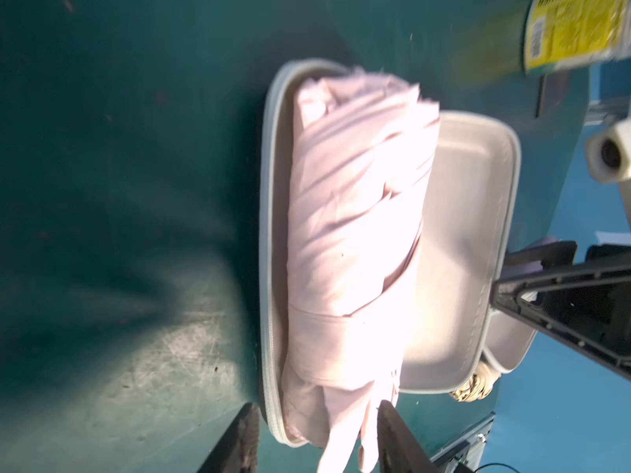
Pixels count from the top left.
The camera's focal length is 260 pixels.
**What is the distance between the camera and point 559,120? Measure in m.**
0.459

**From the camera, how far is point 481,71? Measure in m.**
0.241

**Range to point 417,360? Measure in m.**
0.200

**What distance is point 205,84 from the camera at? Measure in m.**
0.103

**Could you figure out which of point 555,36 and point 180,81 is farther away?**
point 555,36

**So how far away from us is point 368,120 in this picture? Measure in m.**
0.096

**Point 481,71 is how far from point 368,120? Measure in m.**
0.219

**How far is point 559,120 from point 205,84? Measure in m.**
0.596

